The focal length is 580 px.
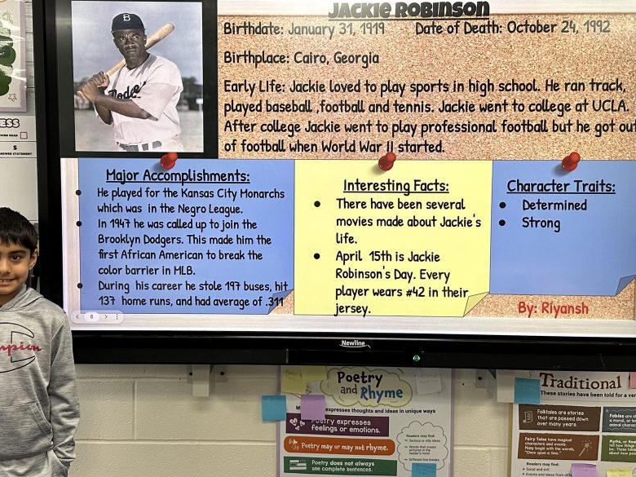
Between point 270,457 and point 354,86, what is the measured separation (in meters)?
1.10

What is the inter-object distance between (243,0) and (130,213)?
628 mm

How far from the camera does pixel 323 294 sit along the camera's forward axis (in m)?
1.55

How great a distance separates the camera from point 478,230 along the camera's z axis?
153 centimetres

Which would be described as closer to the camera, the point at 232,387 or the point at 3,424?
the point at 3,424

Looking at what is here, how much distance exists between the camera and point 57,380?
1.40 m

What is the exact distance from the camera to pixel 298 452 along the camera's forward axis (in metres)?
1.72

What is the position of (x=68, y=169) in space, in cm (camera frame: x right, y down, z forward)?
(-66, -18, 153)

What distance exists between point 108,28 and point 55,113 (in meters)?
0.26

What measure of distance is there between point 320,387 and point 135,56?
1.05 meters

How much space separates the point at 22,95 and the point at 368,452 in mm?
1440

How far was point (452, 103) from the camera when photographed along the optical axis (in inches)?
59.7

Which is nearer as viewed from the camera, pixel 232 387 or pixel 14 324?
pixel 14 324

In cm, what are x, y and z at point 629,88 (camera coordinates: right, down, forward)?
(80, -38, 149)

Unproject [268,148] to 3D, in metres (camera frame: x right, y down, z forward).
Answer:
(-0.13, -0.24, 1.54)

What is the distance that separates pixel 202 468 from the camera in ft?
5.70

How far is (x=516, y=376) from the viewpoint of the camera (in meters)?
1.68

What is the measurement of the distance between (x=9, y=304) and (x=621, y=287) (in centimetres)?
154

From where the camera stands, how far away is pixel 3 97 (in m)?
1.67

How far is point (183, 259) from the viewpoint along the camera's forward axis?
156cm
